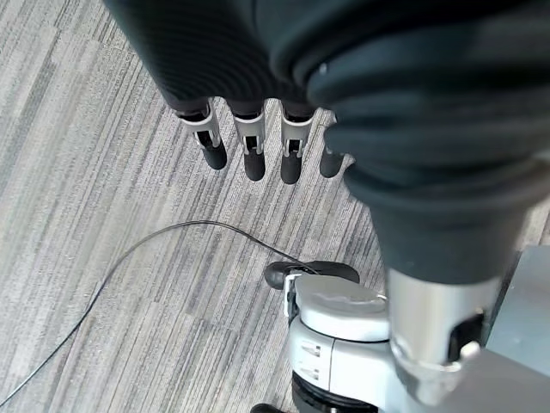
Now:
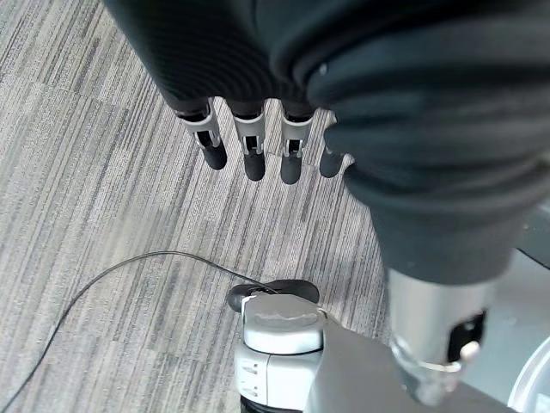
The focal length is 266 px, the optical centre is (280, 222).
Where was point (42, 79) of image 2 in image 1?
[97, 37]
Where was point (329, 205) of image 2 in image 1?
hidden
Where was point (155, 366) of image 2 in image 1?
[191, 330]
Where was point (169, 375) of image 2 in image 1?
[204, 341]
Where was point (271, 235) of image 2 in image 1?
[315, 214]
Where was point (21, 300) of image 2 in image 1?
[71, 255]
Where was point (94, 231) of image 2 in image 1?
[141, 194]
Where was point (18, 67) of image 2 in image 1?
[75, 24]
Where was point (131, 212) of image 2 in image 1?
[177, 178]
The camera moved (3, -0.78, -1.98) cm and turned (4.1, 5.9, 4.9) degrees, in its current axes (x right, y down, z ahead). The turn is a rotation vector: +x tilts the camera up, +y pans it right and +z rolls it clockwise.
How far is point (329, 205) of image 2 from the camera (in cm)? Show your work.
Match in image 1: hidden, so can't triangulate
Depth: about 54.1 cm
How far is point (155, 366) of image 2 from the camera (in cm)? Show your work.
Match in image 1: (191, 330)
Lens distortion: small
Corrected for the turn = (191, 330) rotated by (-4.1, -5.9, -4.9) degrees = (167, 367)
Shift in x = 167 - 155 = 12 px
Pixels from centre = 167 - 280 = -113 px
Depth = (focal length * move right - pixels from centre * move ahead) / shift = (266 * 3 - (-113) * (-1.98)) / 12 = (798 - 223.74) / 12 = 574.26 / 12 = 47.9 cm
